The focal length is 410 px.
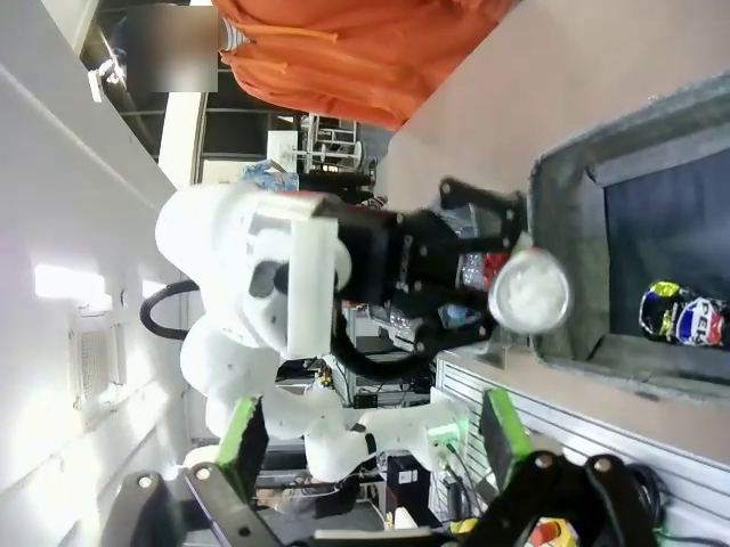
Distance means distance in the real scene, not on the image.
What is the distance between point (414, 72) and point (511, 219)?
75.2 cm

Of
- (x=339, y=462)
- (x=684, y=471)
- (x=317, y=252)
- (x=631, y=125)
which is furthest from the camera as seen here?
(x=339, y=462)

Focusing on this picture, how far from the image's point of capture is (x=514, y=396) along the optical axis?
0.78m

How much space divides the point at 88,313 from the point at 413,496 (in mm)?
2503

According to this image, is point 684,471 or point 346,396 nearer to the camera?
point 684,471

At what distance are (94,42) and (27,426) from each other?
5.03m

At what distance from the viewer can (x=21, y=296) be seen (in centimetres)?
166.3

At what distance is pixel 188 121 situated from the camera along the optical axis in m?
5.07

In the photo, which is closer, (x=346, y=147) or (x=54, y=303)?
(x=54, y=303)

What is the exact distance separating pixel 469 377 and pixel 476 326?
74.5 centimetres

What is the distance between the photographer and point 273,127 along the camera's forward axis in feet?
18.08

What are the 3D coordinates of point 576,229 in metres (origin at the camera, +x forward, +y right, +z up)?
(0.418, 0.239, 0.059)

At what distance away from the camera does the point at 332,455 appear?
92.5 centimetres

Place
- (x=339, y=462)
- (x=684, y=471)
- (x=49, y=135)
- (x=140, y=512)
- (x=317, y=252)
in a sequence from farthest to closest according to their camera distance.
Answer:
(x=49, y=135) > (x=339, y=462) > (x=684, y=471) > (x=317, y=252) > (x=140, y=512)

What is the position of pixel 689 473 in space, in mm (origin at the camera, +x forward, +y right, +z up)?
(356, 409, -243)

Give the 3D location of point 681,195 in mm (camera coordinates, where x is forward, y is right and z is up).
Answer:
(287, 287, 78)

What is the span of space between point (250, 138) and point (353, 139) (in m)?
1.52

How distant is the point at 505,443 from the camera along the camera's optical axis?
0.12 m

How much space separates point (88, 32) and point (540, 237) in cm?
626.1

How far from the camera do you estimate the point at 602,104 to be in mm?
383

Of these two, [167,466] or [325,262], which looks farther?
[167,466]

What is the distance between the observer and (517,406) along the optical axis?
2.546 feet

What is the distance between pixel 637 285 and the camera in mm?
348
